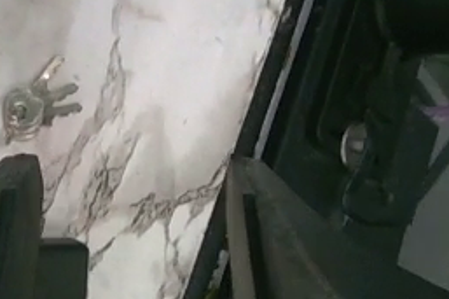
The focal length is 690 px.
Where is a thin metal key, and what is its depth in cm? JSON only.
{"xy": [32, 105], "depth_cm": 25.9}
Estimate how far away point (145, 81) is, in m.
0.29
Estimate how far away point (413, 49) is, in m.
0.37
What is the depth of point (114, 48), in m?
0.28
